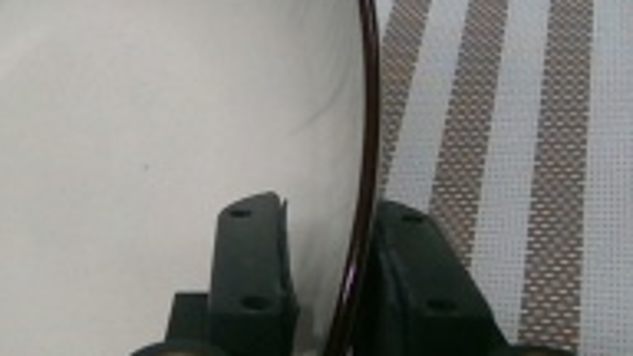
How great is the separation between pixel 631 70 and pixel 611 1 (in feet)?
0.094

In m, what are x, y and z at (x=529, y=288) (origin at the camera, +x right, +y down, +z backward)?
(0.044, 0.023, -0.152)

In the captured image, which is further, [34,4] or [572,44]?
[572,44]

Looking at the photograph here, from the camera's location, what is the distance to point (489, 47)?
0.205 m

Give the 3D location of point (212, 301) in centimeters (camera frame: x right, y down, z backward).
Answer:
(-1.1, 1.3, -7.6)

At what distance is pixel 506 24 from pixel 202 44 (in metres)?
0.099

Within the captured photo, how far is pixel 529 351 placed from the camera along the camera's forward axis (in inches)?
2.87

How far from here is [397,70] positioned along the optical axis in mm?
206

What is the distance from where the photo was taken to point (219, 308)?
7.4cm

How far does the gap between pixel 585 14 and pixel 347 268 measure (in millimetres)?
149

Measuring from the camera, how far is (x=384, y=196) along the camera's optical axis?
177mm

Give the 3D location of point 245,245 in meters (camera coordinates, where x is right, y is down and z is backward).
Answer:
(-0.009, 0.009, -0.089)

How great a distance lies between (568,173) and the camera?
0.559 feet

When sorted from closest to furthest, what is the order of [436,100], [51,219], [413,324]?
1. [413,324]
2. [51,219]
3. [436,100]

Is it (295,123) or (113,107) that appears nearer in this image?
(295,123)

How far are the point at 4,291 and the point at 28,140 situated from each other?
3.8 cm

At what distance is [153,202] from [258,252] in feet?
0.233

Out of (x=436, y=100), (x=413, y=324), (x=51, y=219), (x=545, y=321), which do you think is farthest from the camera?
(x=436, y=100)

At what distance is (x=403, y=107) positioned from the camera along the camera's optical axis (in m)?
0.196

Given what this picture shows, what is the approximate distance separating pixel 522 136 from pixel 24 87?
0.406 feet

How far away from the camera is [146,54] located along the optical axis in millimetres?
162

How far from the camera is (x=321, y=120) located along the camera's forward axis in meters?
0.112

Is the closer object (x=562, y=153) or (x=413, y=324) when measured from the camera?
(x=413, y=324)
